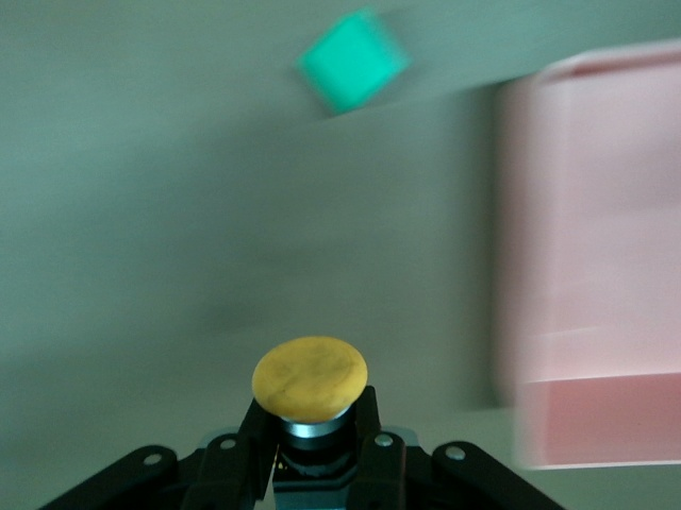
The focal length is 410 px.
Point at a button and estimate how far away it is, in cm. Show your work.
Location: (309, 379)
Endpoints: (251, 379), (367, 379)
Apparent span = 367 - 251 = 116 px
Actual span ≈ 4.4 cm
Depth = focal length × actual span / apparent span = 410 × 4.4 / 116 = 15.6 cm
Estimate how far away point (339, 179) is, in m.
0.372
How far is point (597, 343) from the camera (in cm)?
42.1
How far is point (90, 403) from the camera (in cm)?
48.8
